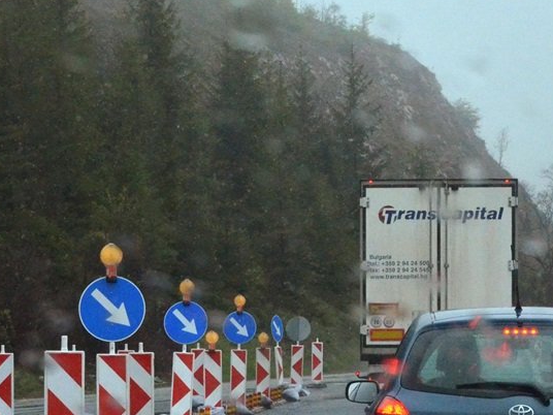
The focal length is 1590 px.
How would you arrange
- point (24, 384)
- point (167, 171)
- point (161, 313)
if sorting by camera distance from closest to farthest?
point (24, 384)
point (161, 313)
point (167, 171)

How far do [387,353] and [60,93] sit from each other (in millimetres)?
34882

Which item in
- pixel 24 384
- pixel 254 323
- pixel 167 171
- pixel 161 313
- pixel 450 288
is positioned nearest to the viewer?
pixel 450 288

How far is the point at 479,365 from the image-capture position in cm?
859

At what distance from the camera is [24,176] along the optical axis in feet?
180

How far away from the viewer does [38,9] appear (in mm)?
60184

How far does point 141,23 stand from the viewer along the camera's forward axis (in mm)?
68217

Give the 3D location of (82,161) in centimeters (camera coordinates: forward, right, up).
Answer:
(5552, -677, 160)

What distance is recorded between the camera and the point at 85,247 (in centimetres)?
5295

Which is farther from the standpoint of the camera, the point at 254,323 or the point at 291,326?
the point at 291,326

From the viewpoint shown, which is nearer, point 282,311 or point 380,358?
point 380,358

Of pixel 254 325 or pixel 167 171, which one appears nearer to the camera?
pixel 254 325

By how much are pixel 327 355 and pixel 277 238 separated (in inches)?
235

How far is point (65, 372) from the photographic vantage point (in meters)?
12.9

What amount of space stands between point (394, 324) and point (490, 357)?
1438 centimetres

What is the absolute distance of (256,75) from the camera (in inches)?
2935

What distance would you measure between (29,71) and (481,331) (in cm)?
4809

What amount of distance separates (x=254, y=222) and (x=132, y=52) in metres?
12.2

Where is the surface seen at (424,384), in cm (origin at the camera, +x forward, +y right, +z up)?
(857, 80, -96)

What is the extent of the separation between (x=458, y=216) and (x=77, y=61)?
39719 millimetres

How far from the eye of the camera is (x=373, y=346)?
75.4ft

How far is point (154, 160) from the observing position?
62.3 metres

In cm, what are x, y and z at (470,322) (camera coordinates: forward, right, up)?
(883, 108, -64)
